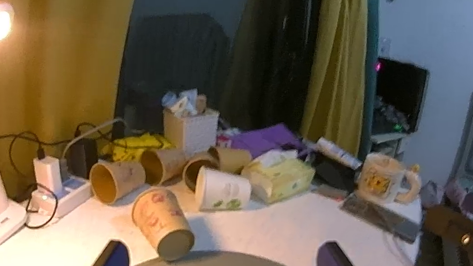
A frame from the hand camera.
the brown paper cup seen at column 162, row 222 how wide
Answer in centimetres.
6.1 centimetres.

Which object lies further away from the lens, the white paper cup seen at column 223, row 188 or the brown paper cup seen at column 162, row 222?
The white paper cup.

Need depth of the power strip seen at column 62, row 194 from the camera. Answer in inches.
16.5 inches.

